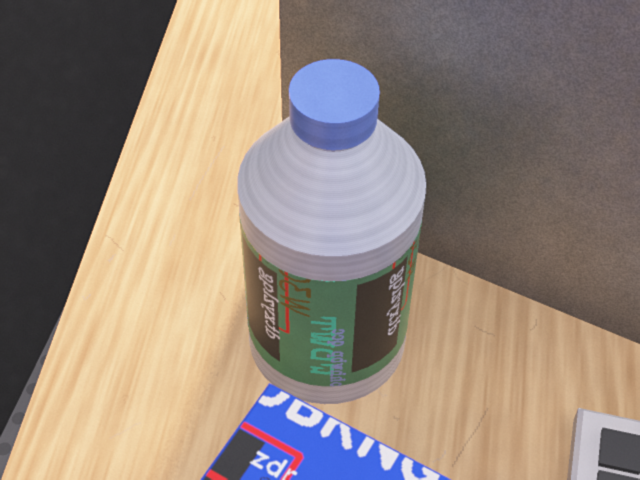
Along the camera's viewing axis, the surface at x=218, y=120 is 55.4 cm out.
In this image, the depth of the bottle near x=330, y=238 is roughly 36.9 cm.
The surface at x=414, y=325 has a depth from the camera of 47.8 cm.
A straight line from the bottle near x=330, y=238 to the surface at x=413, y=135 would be 9.5 cm long.
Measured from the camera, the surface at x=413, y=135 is 44.6 cm away.
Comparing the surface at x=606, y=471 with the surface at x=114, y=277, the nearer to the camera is the surface at x=606, y=471.
